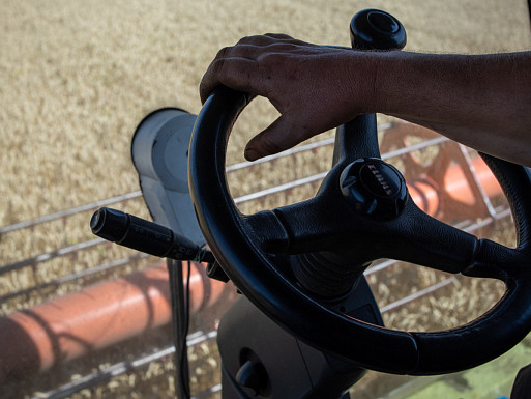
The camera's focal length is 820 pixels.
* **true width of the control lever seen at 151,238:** 0.033 meters
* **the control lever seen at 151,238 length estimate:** 0.161 meters
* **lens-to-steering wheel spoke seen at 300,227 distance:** 0.813 meters
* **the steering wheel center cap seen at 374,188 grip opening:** 0.071 meters
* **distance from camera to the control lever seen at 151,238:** 0.898 meters
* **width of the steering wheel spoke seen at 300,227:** 0.050 meters
